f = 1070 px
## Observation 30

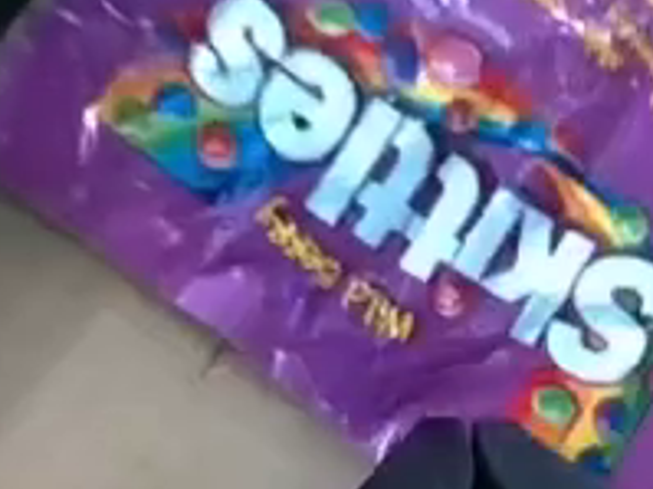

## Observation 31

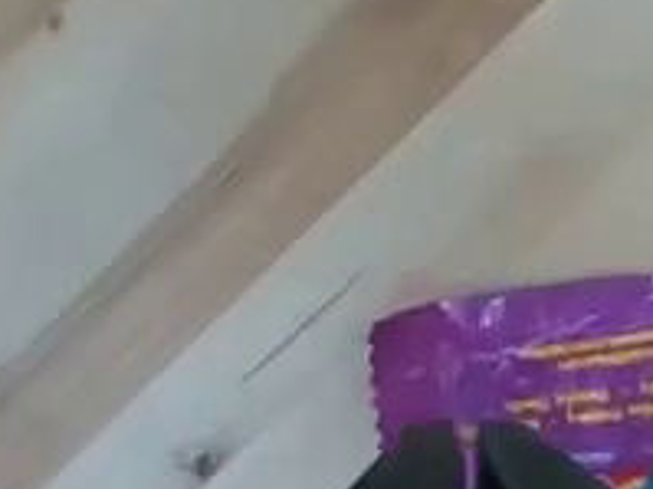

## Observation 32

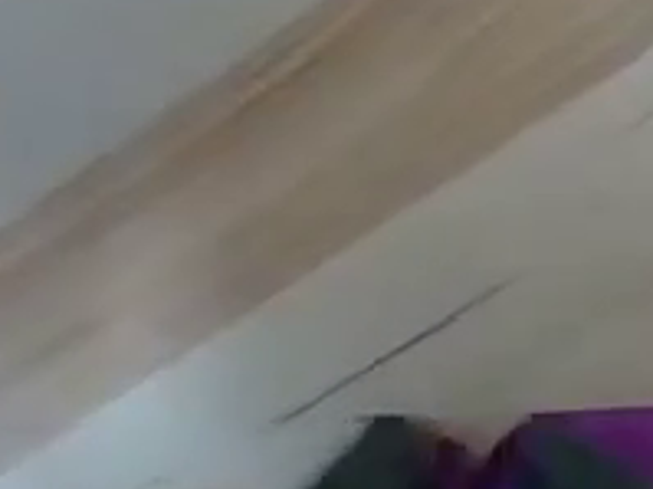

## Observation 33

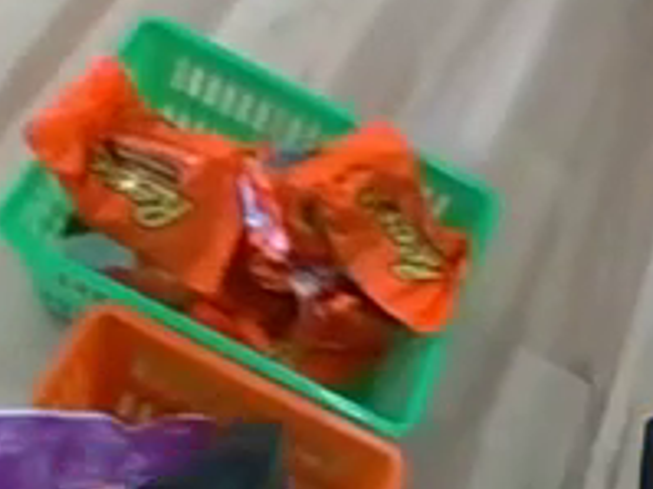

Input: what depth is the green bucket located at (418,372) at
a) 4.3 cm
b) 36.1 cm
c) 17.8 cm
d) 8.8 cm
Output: b
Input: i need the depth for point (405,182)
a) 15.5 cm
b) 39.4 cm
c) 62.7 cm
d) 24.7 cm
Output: b
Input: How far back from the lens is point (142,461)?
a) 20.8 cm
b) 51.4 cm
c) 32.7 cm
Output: c
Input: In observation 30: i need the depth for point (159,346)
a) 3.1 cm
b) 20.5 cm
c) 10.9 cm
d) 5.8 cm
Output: c
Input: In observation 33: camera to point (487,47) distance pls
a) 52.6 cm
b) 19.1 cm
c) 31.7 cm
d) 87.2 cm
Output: a
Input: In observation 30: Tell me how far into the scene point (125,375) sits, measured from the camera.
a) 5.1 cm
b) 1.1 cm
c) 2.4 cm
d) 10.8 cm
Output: d
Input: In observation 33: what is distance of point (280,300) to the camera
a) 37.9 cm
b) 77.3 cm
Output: a
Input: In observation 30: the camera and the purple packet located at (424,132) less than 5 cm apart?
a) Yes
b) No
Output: b
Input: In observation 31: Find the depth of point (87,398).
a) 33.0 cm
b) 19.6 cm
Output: b
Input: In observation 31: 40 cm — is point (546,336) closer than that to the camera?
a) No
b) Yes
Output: b
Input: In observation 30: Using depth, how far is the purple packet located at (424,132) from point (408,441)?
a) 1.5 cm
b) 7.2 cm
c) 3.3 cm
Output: c
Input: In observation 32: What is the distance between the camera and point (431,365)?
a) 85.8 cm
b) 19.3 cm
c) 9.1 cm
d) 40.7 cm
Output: c
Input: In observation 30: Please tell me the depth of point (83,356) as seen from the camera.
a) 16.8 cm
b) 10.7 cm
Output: b
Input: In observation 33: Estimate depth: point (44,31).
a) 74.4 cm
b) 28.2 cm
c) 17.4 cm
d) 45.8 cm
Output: d
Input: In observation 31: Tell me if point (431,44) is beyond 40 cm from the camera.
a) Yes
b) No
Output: b
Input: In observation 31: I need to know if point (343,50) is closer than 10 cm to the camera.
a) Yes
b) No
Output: b
